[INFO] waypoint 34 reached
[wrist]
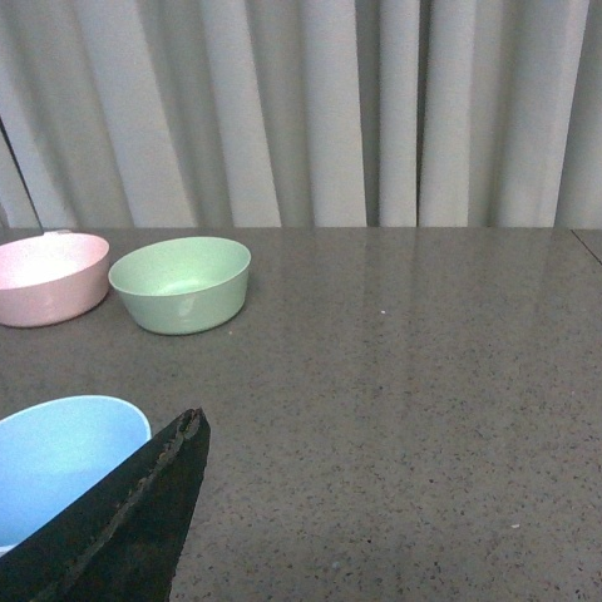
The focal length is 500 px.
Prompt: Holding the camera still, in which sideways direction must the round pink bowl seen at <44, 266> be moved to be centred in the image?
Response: right

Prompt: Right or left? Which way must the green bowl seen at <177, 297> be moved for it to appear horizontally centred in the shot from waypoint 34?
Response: right

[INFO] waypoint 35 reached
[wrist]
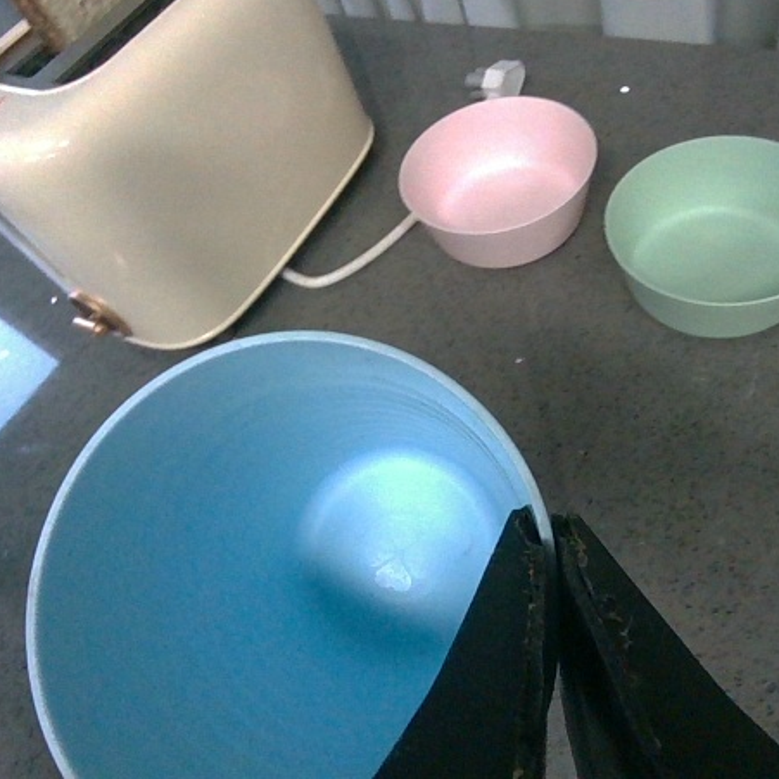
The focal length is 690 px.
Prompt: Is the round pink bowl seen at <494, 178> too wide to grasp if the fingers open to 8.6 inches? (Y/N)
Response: N

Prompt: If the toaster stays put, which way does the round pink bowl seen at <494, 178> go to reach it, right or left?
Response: left

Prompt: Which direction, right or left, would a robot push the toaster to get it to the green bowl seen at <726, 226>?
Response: right

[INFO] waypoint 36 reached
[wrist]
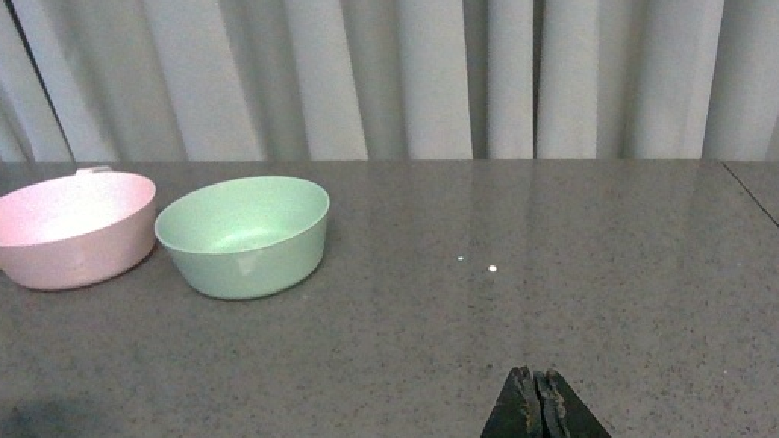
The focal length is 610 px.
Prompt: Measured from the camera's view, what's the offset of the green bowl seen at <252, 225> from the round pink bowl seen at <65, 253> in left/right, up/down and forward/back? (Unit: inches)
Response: right: 3.8, up: 0.9, forward: 3.2

